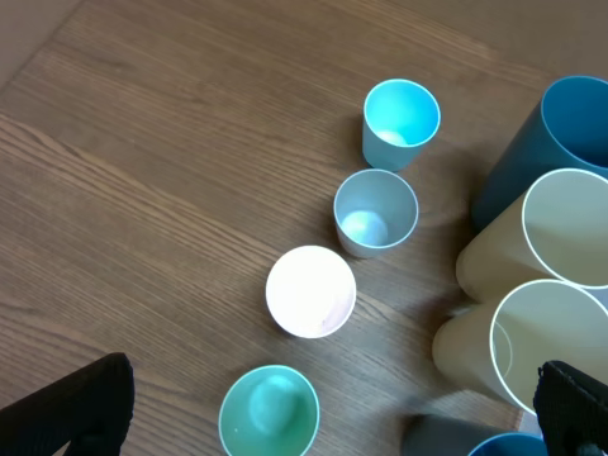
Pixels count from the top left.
camera depth of point x=80, y=316 = 42.3 cm.
point x=371, y=50 depth from viewpoint = 52.3 cm.
camera-to-point x=416, y=132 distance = 44.0 cm.
